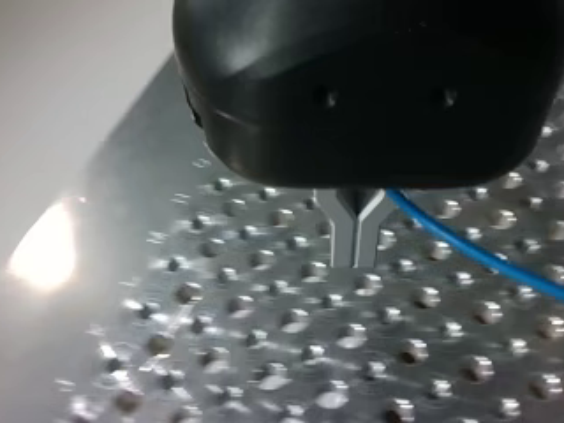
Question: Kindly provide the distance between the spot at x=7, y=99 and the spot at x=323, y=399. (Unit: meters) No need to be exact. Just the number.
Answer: 0.22

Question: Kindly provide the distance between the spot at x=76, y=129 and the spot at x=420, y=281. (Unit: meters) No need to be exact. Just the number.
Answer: 0.17

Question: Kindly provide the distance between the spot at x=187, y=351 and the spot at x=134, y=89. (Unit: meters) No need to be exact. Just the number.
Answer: 0.15

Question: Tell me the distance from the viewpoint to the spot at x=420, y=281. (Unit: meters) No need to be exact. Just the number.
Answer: 0.18

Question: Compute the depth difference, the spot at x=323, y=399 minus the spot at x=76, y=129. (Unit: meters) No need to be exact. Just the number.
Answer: -0.09

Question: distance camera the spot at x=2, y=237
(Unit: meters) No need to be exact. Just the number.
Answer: 0.22

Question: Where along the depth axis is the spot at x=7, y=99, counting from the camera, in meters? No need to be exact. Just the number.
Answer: 0.28

